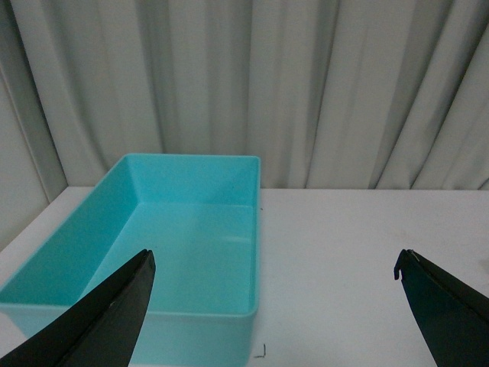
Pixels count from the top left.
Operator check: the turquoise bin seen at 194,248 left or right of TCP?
left

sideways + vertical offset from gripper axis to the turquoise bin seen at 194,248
3.3 in to the left, 9.7 in down

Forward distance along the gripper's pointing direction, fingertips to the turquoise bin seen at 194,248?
11.1 in

